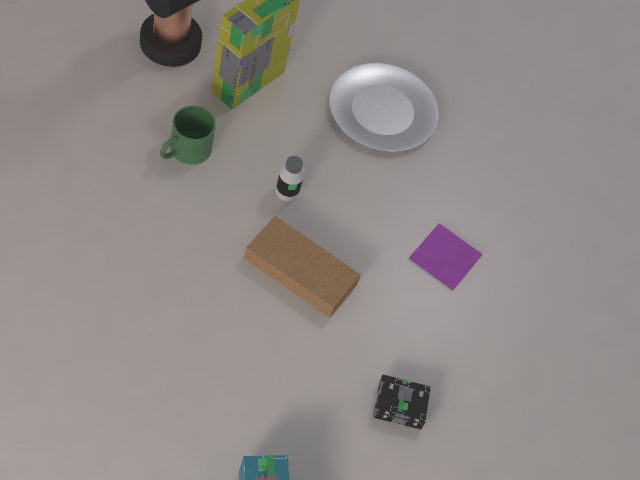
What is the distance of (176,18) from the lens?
2228 mm

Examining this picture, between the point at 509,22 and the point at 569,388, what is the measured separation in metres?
0.836

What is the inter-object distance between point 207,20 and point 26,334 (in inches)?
30.18

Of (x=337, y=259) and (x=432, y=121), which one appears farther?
(x=432, y=121)

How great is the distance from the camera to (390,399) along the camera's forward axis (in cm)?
198.5

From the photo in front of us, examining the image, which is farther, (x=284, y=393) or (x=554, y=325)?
(x=554, y=325)

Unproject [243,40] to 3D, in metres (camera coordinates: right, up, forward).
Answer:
(-0.134, 0.350, 2.113)

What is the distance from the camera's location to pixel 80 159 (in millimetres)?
2165

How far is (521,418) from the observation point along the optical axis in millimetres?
2038

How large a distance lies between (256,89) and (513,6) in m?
0.620

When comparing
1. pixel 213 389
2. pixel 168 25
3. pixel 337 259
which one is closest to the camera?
pixel 213 389

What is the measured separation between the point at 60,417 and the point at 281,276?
1.452ft

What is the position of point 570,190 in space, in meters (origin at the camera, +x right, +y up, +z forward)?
(0.481, 0.095, 2.313)

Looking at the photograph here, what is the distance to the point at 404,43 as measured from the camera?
2441mm

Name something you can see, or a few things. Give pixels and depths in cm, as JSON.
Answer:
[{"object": "box", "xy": [302, 266], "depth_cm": 208.1}, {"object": "mug", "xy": [190, 136], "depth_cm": 222.7}]

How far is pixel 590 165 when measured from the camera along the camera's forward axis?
2.353m

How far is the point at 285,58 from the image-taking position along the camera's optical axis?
2.306m

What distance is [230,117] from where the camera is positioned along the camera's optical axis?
2270 mm
